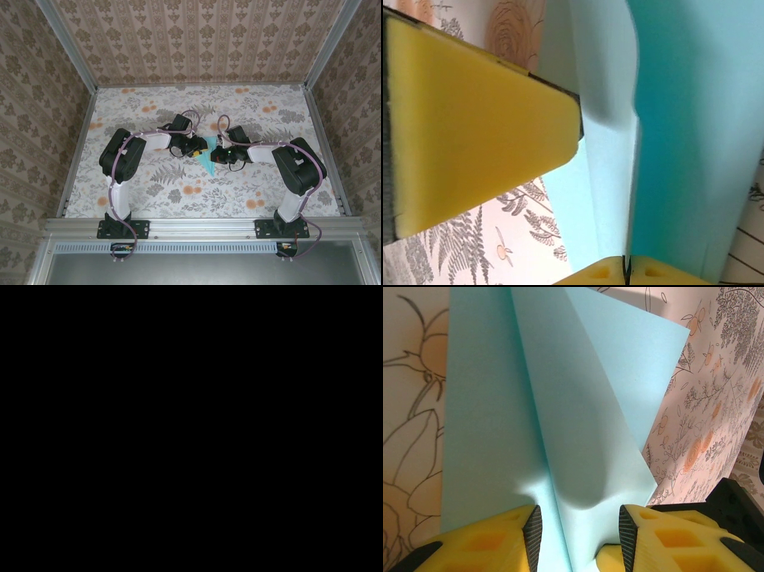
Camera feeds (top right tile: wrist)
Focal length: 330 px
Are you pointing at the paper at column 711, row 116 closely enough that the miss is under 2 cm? no
